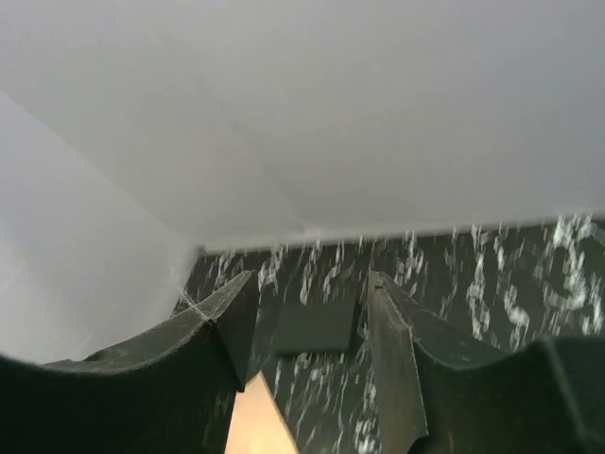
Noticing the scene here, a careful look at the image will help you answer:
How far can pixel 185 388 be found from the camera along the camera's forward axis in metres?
0.074

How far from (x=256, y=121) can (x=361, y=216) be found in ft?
0.900

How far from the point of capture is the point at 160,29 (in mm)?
633

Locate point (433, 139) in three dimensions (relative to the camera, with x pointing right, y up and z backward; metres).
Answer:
(0.203, 0.135, -0.622)

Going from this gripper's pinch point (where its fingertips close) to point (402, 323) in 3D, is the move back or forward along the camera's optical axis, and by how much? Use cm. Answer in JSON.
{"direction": "back", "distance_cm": 5.9}

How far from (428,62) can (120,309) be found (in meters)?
0.839

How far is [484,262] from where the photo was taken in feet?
2.184

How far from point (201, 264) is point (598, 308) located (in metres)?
0.874

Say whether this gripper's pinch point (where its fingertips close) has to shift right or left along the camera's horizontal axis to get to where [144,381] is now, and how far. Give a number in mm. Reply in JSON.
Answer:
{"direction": "left", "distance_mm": 25}

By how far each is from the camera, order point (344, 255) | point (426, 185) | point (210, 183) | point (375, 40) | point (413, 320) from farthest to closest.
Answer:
point (210, 183), point (344, 255), point (426, 185), point (375, 40), point (413, 320)

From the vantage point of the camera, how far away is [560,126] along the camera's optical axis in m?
0.533

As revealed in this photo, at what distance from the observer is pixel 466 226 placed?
73.1 centimetres

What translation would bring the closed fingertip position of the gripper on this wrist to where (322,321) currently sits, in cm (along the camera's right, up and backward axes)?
(3.5, -15.1, -59.3)

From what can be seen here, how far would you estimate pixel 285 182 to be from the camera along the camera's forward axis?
823 mm

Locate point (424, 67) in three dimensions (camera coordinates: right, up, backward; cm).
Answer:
(16.5, 21.4, -53.9)

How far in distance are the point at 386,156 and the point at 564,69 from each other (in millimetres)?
282

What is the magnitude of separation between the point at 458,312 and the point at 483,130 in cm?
28.4

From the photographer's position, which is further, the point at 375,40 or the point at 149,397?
the point at 375,40

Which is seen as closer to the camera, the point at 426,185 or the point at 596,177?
the point at 596,177

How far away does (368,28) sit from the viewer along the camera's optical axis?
0.524m

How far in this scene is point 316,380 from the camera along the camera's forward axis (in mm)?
697

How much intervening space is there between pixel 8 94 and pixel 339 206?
0.689m

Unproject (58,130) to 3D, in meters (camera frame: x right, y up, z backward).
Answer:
(-0.520, 0.205, -0.910)

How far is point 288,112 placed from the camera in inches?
26.74

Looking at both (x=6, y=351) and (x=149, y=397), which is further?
(x=6, y=351)

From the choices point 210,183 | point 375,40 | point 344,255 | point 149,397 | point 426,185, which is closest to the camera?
point 149,397

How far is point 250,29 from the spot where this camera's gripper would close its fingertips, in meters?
0.532
